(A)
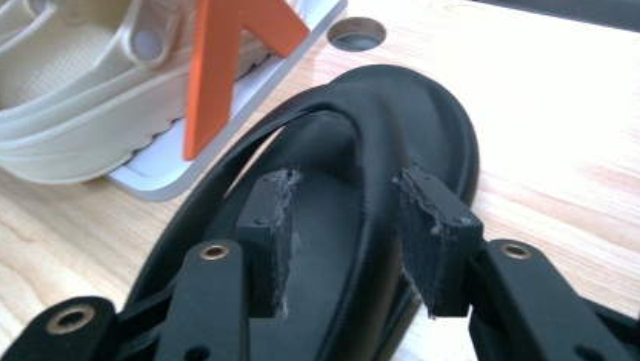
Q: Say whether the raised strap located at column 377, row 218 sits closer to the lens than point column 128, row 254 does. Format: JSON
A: {"value": true}
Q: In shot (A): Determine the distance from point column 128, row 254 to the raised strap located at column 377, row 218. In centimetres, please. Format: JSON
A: {"value_cm": 15.4}
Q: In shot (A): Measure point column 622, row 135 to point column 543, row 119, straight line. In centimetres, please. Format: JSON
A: {"value_cm": 4.3}
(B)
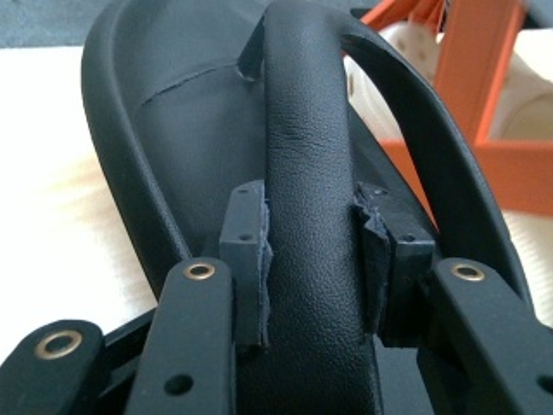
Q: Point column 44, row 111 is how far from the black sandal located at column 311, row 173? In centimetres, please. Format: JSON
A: {"value_cm": 21.1}
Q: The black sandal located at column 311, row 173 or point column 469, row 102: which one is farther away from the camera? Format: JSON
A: {"value": "point column 469, row 102"}
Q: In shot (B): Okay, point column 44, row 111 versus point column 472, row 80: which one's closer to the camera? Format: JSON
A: {"value": "point column 472, row 80"}
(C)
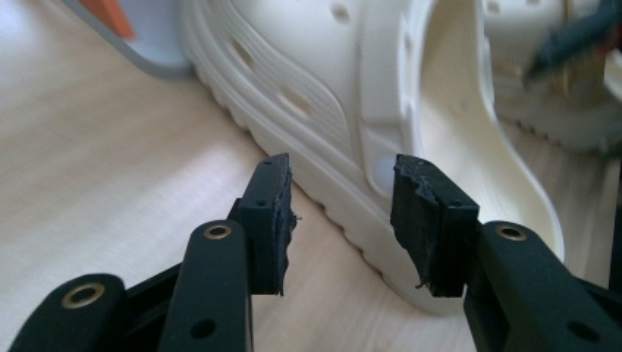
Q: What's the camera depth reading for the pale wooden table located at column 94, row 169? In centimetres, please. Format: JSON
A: {"value_cm": 14.8}
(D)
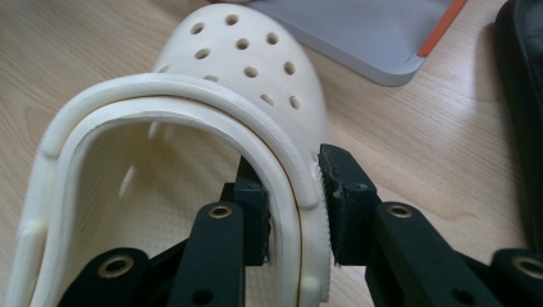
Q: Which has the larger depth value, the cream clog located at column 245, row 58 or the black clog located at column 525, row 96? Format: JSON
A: {"value": "black clog"}
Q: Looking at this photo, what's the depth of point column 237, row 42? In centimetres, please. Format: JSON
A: {"value_cm": 12.6}
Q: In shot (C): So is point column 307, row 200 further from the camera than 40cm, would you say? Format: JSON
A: {"value": false}
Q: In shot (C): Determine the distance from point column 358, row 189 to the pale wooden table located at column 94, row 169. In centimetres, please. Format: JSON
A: {"value_cm": 12.3}
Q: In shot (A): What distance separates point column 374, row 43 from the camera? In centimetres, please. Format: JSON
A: {"value_cm": 29.2}
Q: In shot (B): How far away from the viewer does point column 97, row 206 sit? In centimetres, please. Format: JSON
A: {"value_cm": 21.7}
